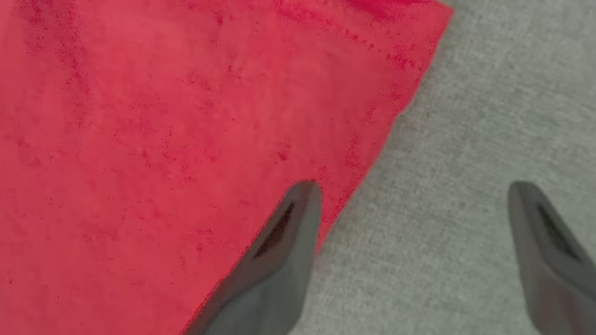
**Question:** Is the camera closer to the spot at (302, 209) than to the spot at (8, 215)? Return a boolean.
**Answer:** true

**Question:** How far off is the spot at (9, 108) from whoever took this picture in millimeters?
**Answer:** 143 millimeters

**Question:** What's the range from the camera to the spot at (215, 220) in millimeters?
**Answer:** 144 millimeters

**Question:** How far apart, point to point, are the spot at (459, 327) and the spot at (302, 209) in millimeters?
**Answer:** 79 millimeters

